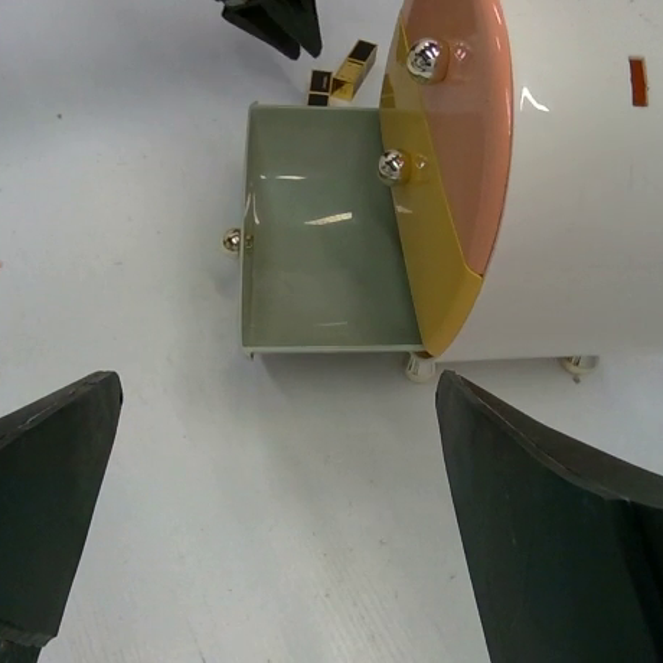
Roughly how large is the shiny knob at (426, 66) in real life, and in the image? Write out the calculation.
True size: about 2.0 cm
Edges: (426, 39), (426, 82)
Size in pixels = 82 - 39 = 43 px
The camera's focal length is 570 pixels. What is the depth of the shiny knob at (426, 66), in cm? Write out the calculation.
Distance from the camera = focal length * true size / size in pixels = 570 * 2.0 / 43 = 26.5 cm
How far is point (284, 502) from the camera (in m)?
0.374
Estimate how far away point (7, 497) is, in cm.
9.5
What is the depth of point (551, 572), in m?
0.083
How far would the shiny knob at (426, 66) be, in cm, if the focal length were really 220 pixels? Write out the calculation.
Distance from the camera = focal length * true size / size in pixels = 220 * 2.0 / 43 = 10.2 cm
